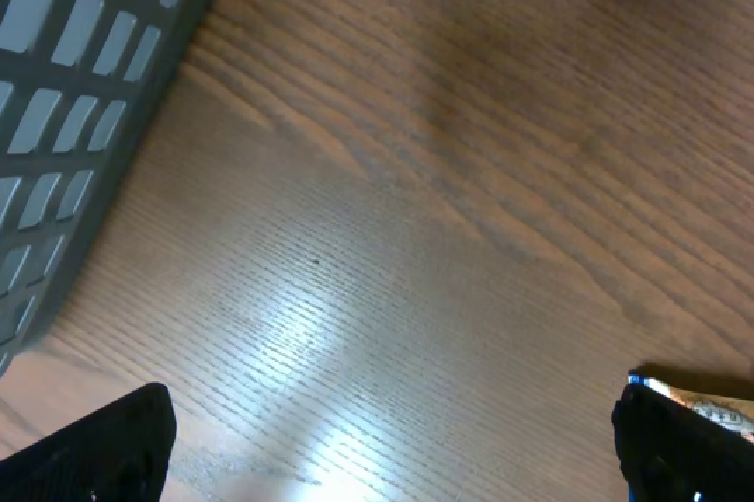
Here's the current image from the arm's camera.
Given the wrist camera frame, should the end effector be moved up or down to point directly at the grey slatted plastic basket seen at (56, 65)?
=> up
Tell me the distance from the viewpoint to the grey slatted plastic basket.
=> 15.3 cm
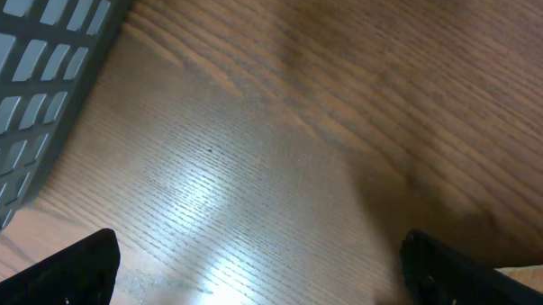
Given the wrist camera frame, should the end effector be moved up or down to point directly at the grey slatted plastic basket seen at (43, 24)?
=> up
Tell me the distance from the viewpoint to the grey slatted plastic basket.
=> 15.3 cm
